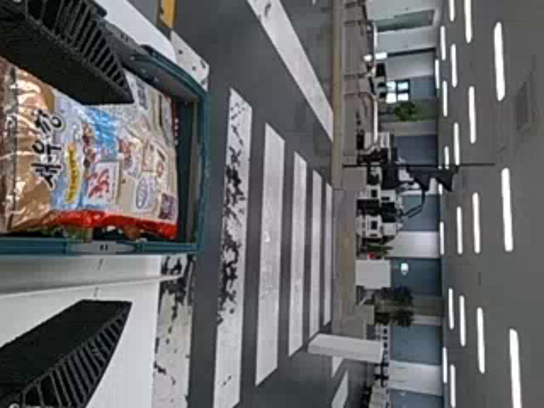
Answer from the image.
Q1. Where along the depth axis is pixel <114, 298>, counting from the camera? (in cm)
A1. About 52.2 cm

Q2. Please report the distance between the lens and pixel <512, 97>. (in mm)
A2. About 5368 mm

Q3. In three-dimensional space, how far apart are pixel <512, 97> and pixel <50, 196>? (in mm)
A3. About 6469 mm

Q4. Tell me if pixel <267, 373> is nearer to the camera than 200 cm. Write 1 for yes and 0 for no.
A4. 0

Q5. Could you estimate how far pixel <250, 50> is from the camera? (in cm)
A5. About 297.9 cm

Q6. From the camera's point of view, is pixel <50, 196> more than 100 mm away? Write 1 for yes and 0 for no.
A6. 1

